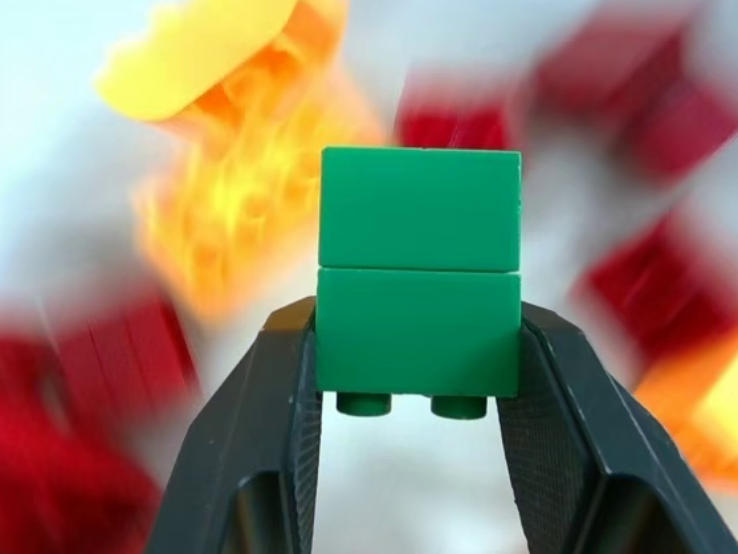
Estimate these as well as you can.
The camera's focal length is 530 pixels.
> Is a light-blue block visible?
No
> Any green block in view?
Yes
